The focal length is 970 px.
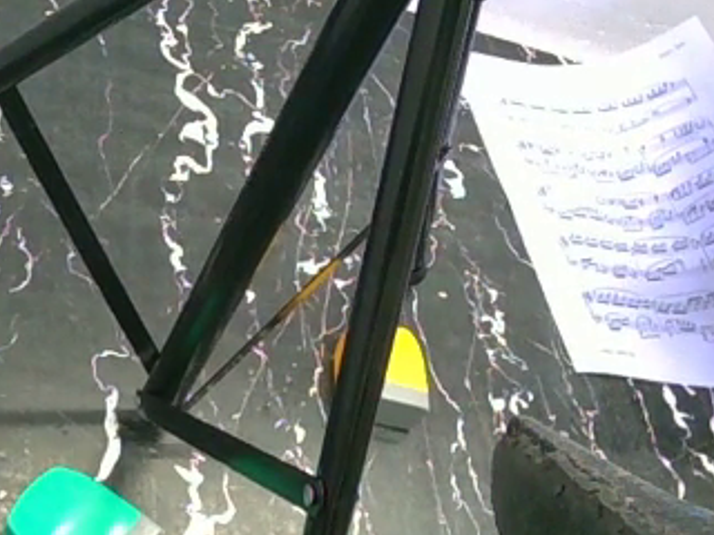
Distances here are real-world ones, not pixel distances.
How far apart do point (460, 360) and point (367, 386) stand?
279 millimetres

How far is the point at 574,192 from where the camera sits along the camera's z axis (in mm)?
693

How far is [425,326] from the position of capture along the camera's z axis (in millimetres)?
542

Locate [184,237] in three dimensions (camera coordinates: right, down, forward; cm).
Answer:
(-9.2, -1.6, 50.6)

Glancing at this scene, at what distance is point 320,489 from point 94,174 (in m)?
0.293

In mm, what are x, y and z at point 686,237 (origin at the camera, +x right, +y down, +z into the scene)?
(222, -20, 693)

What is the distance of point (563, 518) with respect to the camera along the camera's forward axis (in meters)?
0.119

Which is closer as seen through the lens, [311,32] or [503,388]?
[503,388]

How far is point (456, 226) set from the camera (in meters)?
0.613

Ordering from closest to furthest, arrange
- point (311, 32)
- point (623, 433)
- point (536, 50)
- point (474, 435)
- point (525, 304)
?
point (474, 435) < point (623, 433) < point (525, 304) < point (311, 32) < point (536, 50)

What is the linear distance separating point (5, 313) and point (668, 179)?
48.4 cm

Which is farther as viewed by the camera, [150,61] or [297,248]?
[150,61]

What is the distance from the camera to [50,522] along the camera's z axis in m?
0.350

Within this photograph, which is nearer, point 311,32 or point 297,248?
point 297,248

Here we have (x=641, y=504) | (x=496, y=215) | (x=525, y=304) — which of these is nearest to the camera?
(x=641, y=504)

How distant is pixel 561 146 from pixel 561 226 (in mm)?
88

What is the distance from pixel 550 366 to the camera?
1.860ft

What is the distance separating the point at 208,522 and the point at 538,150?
0.406 metres

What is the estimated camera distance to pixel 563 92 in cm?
77.1

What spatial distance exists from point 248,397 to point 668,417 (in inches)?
10.40

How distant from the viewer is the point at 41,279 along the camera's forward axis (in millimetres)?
447

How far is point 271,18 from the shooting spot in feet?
2.212

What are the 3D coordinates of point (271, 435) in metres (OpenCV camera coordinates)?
(-0.041, 0.079, 0.449)
